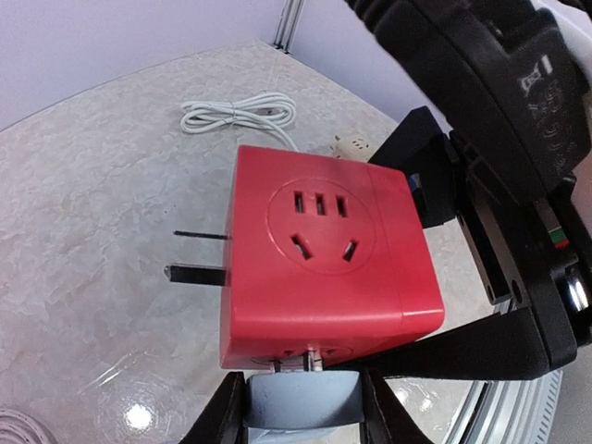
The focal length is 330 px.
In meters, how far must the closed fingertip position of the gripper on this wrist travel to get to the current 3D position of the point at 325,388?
0.021

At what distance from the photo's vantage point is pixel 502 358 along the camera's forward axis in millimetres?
70

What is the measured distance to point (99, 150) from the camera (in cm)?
37.4

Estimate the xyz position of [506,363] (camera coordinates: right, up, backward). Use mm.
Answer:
(56, -38, -69)

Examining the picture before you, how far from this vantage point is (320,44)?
0.716 meters

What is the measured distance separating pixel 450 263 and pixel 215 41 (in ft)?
2.025

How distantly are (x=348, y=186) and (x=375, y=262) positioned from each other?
0.083ft

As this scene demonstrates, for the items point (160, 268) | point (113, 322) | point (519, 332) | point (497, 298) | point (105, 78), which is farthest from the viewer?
point (105, 78)

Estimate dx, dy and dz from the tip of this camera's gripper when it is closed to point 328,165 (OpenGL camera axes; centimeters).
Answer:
(0.9, 6.9, -0.6)

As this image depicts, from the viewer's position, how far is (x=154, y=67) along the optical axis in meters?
0.524

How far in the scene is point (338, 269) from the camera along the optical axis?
0.261 ft

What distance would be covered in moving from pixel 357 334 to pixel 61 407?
0.920ft

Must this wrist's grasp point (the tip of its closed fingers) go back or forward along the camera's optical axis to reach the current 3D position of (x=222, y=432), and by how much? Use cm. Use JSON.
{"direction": "back", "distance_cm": 3.1}

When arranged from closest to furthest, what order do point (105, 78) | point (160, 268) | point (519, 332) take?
point (519, 332)
point (160, 268)
point (105, 78)

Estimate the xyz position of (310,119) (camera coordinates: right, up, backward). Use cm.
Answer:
(2.2, 17.4, -53.5)

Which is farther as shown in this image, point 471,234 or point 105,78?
point 105,78

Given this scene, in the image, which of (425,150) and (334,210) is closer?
(334,210)

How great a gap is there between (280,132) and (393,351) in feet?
1.389

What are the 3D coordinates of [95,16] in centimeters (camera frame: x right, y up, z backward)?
(-30.7, 31.6, -36.2)

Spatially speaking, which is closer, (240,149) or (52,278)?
(240,149)

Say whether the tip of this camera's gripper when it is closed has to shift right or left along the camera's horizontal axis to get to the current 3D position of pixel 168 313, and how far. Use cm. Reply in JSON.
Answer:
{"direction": "left", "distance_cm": 12.1}

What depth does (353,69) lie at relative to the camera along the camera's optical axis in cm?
69.6

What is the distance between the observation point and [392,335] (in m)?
0.079

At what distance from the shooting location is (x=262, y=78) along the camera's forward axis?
1.921 feet

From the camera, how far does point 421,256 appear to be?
88 millimetres

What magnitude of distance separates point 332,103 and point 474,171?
1.775 ft

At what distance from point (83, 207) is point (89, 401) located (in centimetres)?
21.3
